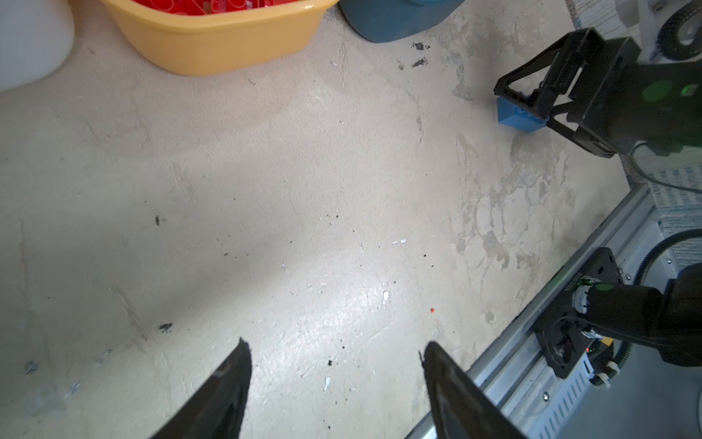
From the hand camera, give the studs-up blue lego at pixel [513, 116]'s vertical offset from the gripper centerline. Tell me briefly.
53 millimeters up in the tool frame.

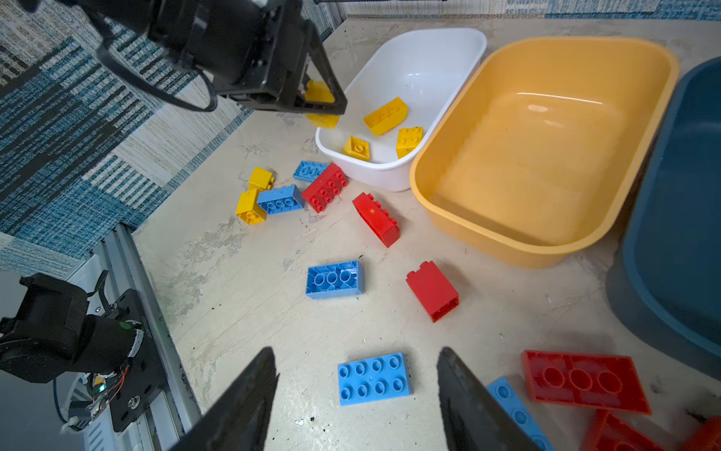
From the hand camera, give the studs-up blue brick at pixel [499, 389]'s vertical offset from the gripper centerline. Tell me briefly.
109 millimeters down in the tool frame.

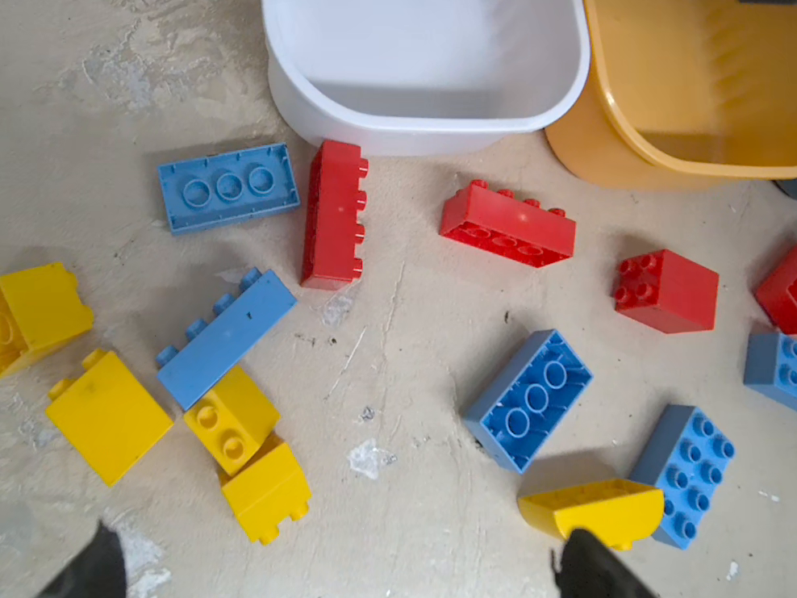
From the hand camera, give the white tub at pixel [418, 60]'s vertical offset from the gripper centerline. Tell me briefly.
37 millimeters up in the tool frame.

